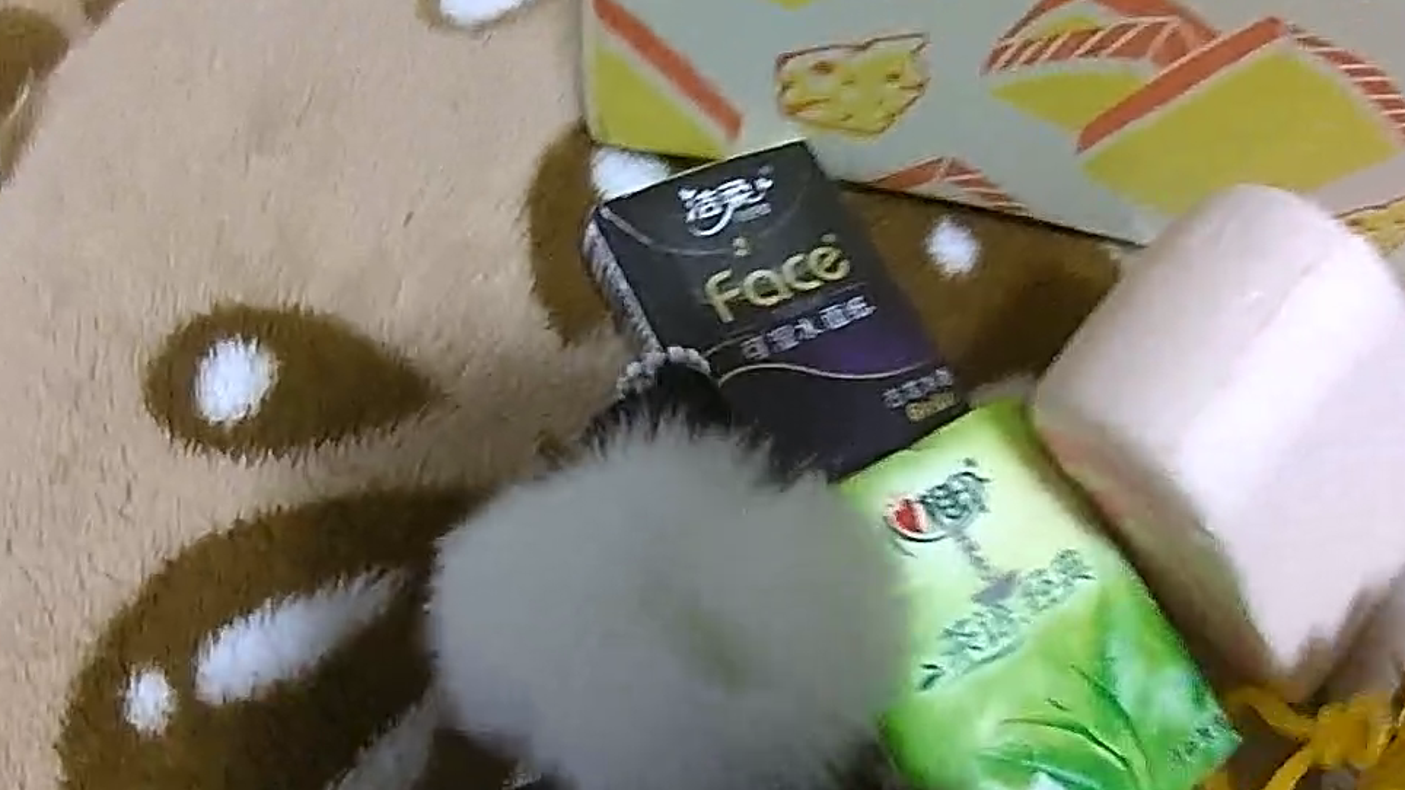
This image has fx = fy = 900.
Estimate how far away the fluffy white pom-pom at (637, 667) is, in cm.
9.9
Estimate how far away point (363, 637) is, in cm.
14.8
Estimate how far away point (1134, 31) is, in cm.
12.6
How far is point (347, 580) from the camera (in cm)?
15.0
